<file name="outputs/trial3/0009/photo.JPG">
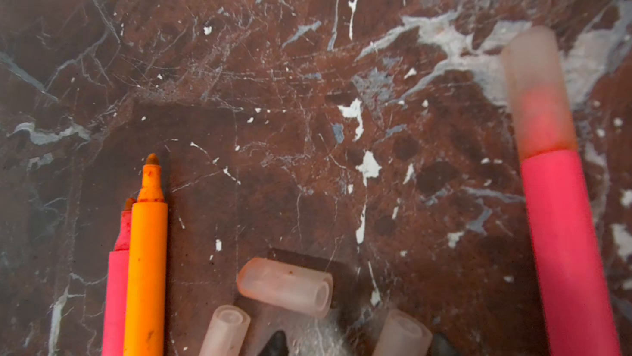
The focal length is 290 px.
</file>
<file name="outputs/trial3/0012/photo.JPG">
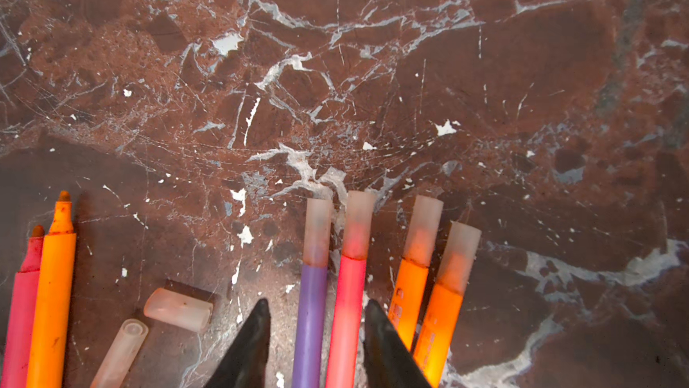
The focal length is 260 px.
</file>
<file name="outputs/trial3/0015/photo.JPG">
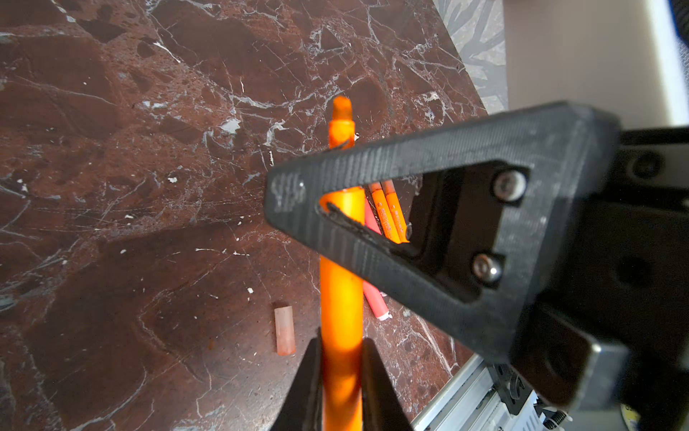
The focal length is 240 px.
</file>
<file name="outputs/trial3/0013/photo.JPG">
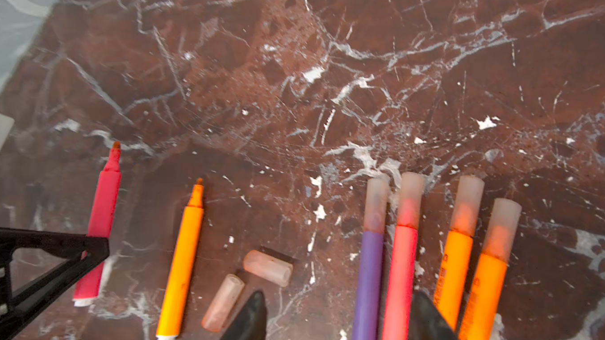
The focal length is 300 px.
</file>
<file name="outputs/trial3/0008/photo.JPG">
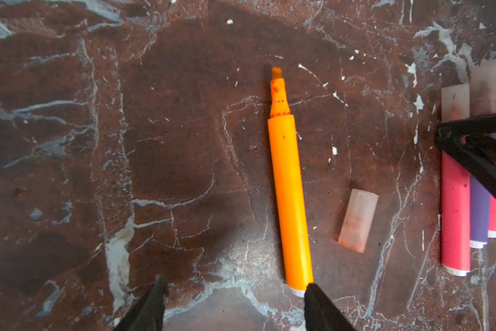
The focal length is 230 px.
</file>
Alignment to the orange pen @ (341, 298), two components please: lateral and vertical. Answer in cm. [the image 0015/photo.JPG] 0.0 right, 2.8 up
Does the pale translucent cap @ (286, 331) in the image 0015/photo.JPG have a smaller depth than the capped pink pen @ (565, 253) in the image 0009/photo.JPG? Nope
